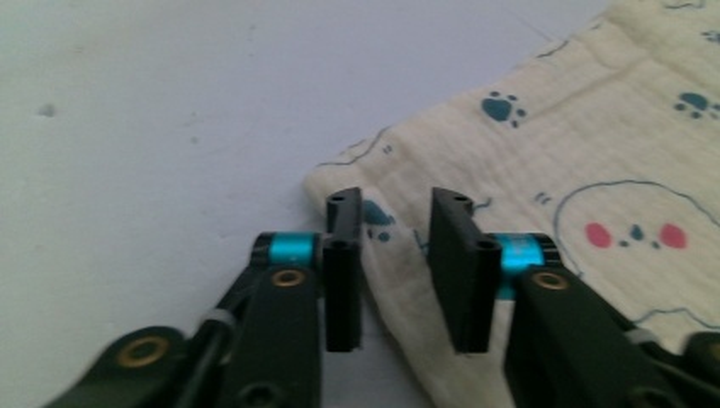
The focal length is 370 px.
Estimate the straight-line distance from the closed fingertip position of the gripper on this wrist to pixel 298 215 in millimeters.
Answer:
30

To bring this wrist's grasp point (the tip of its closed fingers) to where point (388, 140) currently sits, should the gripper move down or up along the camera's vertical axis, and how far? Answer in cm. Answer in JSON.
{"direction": "up", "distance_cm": 2.8}

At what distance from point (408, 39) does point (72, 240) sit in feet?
0.476

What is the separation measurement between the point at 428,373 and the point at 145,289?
0.082m

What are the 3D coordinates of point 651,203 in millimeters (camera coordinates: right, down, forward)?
(98, 0, 123)

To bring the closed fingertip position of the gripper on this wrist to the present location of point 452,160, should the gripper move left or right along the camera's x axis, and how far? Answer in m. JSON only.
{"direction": "right", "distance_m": 0.018}

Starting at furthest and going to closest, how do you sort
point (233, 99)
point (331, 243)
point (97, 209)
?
point (233, 99) → point (97, 209) → point (331, 243)

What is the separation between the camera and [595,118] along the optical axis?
14.0 cm

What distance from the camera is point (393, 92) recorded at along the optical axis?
0.145 m

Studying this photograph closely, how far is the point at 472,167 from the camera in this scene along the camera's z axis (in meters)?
0.110

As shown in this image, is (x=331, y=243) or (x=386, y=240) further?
(x=386, y=240)

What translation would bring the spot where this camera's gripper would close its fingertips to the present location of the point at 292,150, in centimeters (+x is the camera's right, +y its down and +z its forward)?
(-3.3, -2.6, 1.7)

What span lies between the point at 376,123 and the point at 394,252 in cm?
5.9

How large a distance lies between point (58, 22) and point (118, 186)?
0.322 feet

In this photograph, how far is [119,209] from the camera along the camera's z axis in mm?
118

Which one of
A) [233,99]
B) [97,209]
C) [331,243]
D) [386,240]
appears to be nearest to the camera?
[331,243]

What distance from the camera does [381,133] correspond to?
13.0 cm

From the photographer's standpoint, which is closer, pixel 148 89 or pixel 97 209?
pixel 97 209

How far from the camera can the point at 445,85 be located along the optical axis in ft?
0.481

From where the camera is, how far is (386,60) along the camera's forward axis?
153 millimetres

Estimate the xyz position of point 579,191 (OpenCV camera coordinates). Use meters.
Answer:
(0.074, -0.004, 0.124)

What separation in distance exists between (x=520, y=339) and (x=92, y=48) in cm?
19.0

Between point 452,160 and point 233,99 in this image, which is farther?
point 233,99

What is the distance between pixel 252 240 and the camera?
0.114 m

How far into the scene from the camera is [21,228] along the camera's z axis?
0.377 feet

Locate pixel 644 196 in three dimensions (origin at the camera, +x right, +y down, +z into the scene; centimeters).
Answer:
(9.7, -0.3, 12.4)

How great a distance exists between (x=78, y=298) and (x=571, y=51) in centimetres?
20.2
